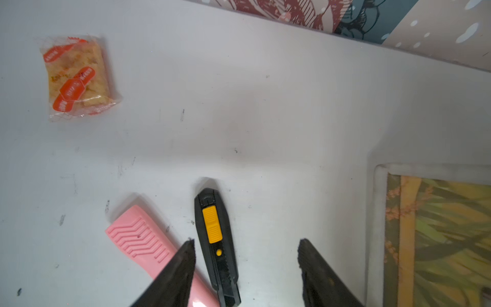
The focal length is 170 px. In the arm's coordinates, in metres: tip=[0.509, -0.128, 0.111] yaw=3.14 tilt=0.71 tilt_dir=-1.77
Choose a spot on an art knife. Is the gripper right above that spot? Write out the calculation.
Art knife: pixel (216, 244)
Going straight down, the gripper lands at: (231, 222)
Error right in the image ≈ -0.014 m
Error up in the image ≈ -0.019 m
Image right, in the arm's axes = (cos(yaw), sin(yaw)) = (cos(3.14), sin(3.14)) = (-1.000, 0.002)
Image up, in the arm's axes = (-sin(yaw), cos(yaw)) = (-0.002, -1.000)
Move = error right × image right + error up × image up = -0.014 × (-1.000, 0.002) + (-0.019) × (-0.002, -1.000) = (0.014, 0.019) m
New position = tip + move = (0.509, -0.128) + (0.014, 0.019) = (0.523, -0.109) m
Length of the move = √(0.014² + 0.019²) = 0.024 m
Lined up (within 0.02 m)? 0.024 ≥ 0.02, so no
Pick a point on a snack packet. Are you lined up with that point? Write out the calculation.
Snack packet: pixel (77, 77)
Going straight down, the gripper lands at: (231, 222)
Error right in the image ≈ -0.158 m
Error up in the image ≈ 0.135 m
Image right, in the arm's axes = (cos(yaw), sin(yaw)) = (cos(3.14), sin(3.14)) = (-1.000, 0.002)
Image up, in the arm's axes = (-sin(yaw), cos(yaw)) = (-0.002, -1.000)
Move = error right × image right + error up × image up = -0.158 × (-1.000, 0.002) + 0.135 × (-0.002, -1.000) = (0.158, -0.135) m
New position = tip + move = (0.509, -0.128) + (0.158, -0.135) = (0.667, -0.263) m
Length of the move = √(0.158² + (-0.135)²) = 0.208 m
Lined up (within 0.02 m)? 0.208 ≥ 0.02, so no
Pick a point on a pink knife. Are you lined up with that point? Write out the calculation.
Pink knife: pixel (141, 239)
Going straight down, the gripper lands at: (231, 222)
Error right in the image ≈ -0.084 m
Error up in the image ≈ -0.011 m
Image right, in the arm's axes = (cos(yaw), sin(yaw)) = (cos(3.14), sin(3.14)) = (-1.000, 0.002)
Image up, in the arm's axes = (-sin(yaw), cos(yaw)) = (-0.002, -1.000)
Move = error right × image right + error up × image up = -0.084 × (-1.000, 0.002) + (-0.011) × (-0.002, -1.000) = (0.084, 0.011) m
New position = tip + move = (0.509, -0.128) + (0.084, 0.011) = (0.593, -0.117) m
Length of the move = √(0.084² + 0.011²) = 0.085 m
Lined up (within 0.02 m)? 0.085 ≥ 0.02, so no
